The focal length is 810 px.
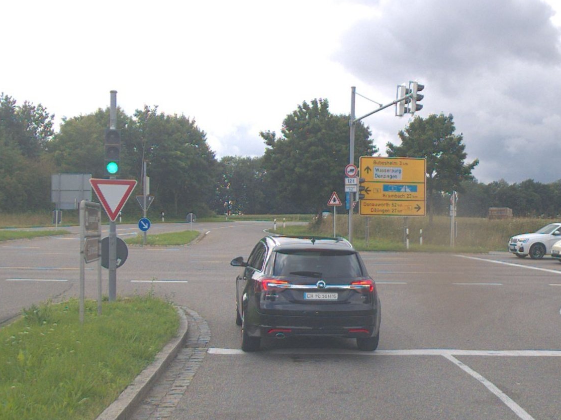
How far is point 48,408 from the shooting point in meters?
6.31

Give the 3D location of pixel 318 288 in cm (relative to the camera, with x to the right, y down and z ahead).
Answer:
(45, 89, 958)

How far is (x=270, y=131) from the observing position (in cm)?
7221

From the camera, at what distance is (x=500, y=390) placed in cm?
805

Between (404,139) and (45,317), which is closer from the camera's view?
(45,317)

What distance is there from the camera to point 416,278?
2402cm

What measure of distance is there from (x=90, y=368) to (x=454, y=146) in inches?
1976

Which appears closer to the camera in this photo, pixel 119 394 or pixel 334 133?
pixel 119 394

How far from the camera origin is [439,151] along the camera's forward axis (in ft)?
183

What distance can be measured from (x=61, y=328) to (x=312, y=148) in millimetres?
57885

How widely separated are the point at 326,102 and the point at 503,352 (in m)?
61.4

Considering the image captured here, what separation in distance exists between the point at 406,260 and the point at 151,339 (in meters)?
23.6

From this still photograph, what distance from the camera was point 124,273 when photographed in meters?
23.7

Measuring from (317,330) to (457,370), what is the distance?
172cm

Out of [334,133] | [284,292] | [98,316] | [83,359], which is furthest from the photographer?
[334,133]

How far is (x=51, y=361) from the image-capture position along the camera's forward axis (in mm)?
8078

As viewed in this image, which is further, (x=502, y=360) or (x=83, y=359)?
(x=502, y=360)

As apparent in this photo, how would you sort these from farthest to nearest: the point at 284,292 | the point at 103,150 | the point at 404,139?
the point at 103,150 → the point at 404,139 → the point at 284,292

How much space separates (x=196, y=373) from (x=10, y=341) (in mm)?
1994

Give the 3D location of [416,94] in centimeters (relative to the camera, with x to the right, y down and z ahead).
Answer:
(530, -428, 3136)

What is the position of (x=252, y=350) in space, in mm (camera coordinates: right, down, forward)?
(-369, 1748, 10586)

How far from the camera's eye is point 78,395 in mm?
6820

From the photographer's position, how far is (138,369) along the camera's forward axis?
8.32m
